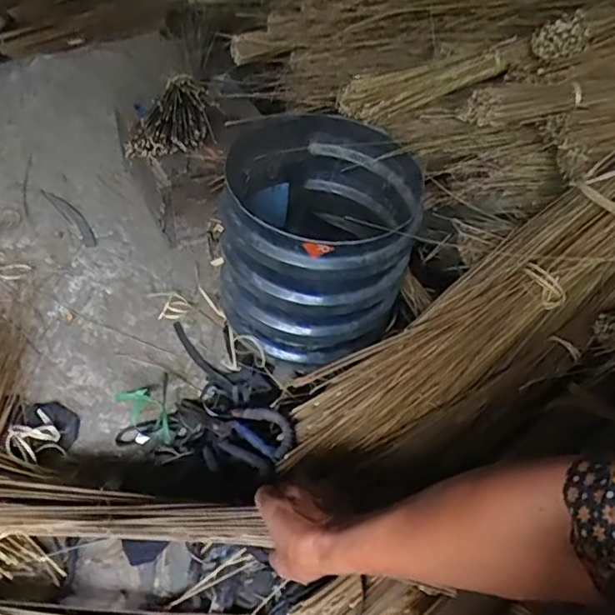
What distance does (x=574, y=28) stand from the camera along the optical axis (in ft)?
2.44

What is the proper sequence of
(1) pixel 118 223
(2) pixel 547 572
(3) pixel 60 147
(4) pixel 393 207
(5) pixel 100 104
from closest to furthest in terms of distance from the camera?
(2) pixel 547 572 < (4) pixel 393 207 < (1) pixel 118 223 < (3) pixel 60 147 < (5) pixel 100 104

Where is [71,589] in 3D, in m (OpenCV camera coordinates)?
(-0.267, 0.319, 0.640)

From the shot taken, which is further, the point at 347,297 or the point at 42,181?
the point at 42,181

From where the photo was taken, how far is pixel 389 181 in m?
0.78

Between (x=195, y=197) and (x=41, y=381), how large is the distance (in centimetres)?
35.9

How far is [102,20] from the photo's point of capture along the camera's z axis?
1.39 metres

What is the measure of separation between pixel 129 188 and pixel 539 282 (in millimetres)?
734

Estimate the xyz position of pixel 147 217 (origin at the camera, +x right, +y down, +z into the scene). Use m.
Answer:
(-0.287, -0.161, 1.009)

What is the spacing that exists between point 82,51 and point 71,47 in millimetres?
25

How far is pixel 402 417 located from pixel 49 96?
3.404 ft

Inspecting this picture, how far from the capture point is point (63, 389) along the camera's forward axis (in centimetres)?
79.9

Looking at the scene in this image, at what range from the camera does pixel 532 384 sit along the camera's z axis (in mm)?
641

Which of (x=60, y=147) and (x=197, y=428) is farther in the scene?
(x=60, y=147)

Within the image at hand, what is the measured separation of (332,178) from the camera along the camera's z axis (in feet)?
2.75

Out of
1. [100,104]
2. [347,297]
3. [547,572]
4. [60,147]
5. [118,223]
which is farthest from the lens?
[100,104]

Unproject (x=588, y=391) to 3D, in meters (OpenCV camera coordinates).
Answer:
(0.307, 0.091, 0.617)

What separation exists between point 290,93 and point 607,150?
46.0 centimetres

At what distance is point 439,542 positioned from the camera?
0.42 metres

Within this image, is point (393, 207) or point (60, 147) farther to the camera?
point (60, 147)

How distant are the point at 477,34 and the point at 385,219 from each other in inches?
12.02

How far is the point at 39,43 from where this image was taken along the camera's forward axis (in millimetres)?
1344

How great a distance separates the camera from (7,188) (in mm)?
1034
